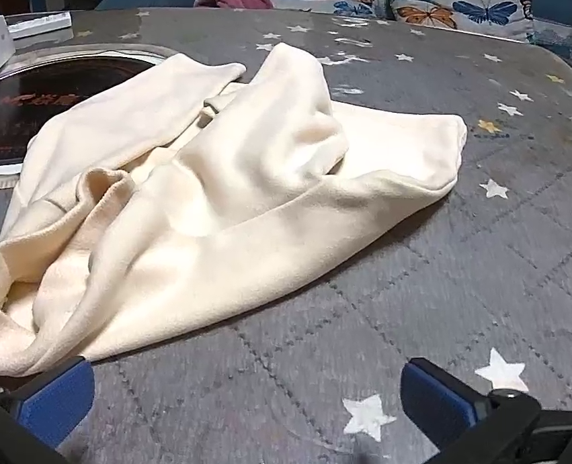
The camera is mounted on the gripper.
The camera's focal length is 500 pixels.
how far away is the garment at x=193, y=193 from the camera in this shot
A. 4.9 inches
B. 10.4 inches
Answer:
B
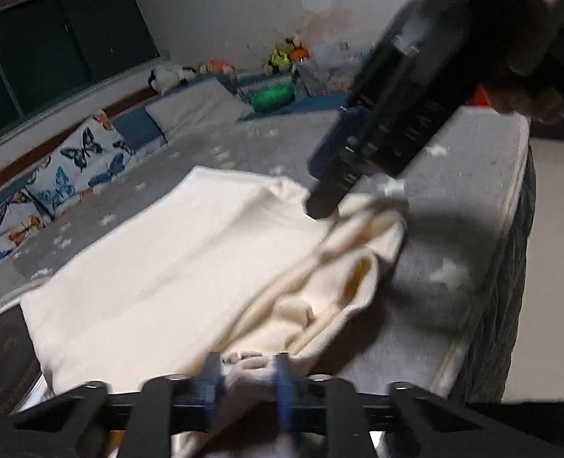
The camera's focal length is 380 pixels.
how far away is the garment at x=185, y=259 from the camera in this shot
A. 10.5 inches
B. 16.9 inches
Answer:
A
